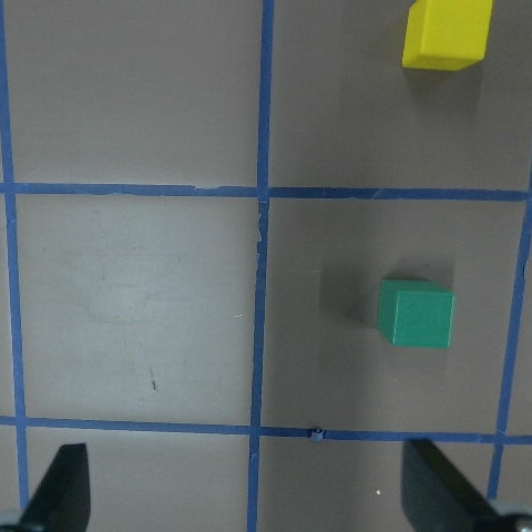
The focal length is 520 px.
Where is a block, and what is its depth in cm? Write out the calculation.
Position in the image: (448, 30)
Opposite edges: (406, 35), (487, 35)
Apparent size = 487 - 406 = 81 px
Real size ≈ 6.0 cm
Distance from the camera = focal length × real size / apparent size = 520 × 6.0 / 81 = 38.5 cm
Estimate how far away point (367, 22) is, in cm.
43.5
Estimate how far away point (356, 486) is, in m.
0.532
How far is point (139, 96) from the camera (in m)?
0.459
